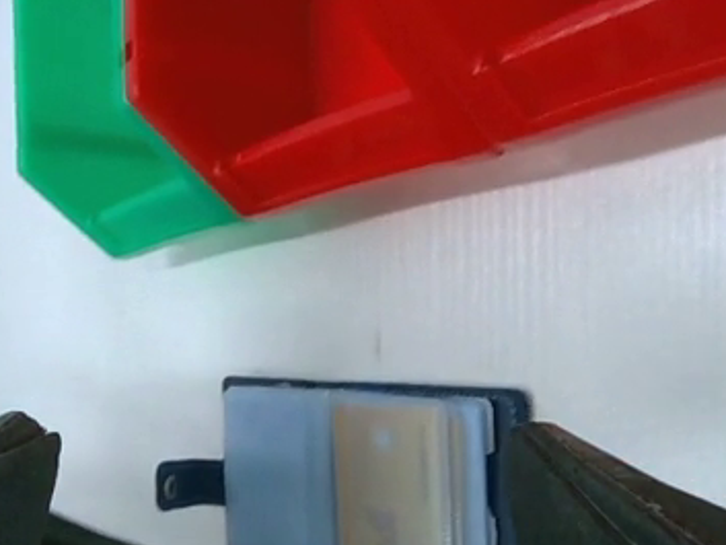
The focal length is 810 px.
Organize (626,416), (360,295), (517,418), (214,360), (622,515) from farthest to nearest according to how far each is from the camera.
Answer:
1. (214,360)
2. (360,295)
3. (517,418)
4. (626,416)
5. (622,515)

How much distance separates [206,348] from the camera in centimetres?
38.0

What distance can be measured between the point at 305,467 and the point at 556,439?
195 millimetres

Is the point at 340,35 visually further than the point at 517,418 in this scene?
Yes

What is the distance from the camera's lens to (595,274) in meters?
0.23

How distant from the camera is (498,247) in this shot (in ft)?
0.83

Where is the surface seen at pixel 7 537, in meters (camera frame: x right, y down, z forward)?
(-0.054, 0.040, 0.115)

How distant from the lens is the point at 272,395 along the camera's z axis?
12.78 inches

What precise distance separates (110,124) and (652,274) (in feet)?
0.91

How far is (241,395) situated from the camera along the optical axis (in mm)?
341

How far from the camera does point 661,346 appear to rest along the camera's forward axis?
0.21m

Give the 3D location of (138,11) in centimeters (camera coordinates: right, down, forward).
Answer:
(-7.9, -9.2, 28.3)

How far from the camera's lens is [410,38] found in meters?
0.21

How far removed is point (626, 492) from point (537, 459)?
0.087 feet

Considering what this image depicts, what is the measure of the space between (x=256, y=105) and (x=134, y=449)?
22.1cm

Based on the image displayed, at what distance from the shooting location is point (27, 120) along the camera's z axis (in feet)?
1.22

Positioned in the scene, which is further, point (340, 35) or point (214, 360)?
point (214, 360)

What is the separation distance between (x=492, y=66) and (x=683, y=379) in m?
0.09

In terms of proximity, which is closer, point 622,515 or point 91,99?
point 622,515

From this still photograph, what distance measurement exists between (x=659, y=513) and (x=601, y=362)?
0.442 ft

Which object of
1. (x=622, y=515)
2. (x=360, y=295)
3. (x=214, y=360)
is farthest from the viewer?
(x=214, y=360)

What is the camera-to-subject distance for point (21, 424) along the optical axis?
12.6 centimetres

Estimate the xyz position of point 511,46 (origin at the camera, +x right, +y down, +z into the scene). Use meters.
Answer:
(0.035, -0.054, 0.203)
